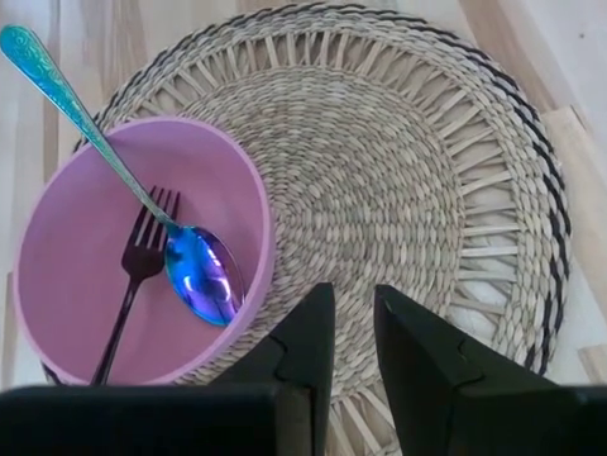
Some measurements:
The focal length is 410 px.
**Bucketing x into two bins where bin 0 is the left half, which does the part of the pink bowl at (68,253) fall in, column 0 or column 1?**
column 0

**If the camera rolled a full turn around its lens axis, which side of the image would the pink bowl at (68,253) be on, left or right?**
left

